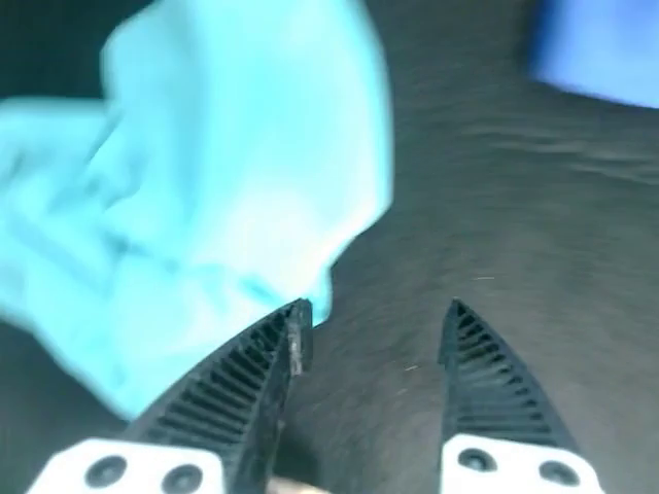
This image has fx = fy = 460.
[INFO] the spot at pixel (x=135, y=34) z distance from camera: 22 centimeters
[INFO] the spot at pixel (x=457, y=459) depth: 8 centimeters
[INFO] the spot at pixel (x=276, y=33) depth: 22 centimeters
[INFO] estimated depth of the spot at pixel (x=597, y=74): 21 centimeters
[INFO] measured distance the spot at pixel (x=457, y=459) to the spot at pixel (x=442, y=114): 19 centimeters
